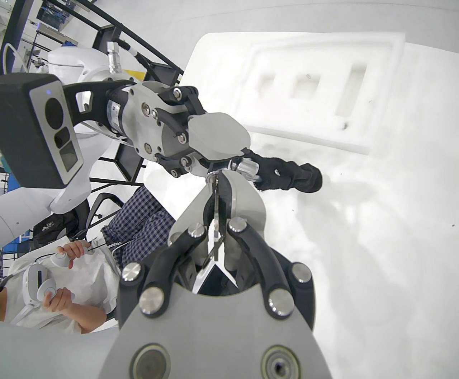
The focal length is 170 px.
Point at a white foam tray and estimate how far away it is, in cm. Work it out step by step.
Location: (316, 88)
Edge pixels: (304, 141), (326, 33)
Span in the image = sqrt((326 - 304)^2 + (141 - 33)^2) = 110 px
Real span: about 21.7 cm
Distance = focal length * real span / span in the image = 170 * 21.7 / 110 = 33.5 cm
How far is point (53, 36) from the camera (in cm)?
360.7
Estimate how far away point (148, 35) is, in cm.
208.2
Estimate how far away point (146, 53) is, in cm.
204.1
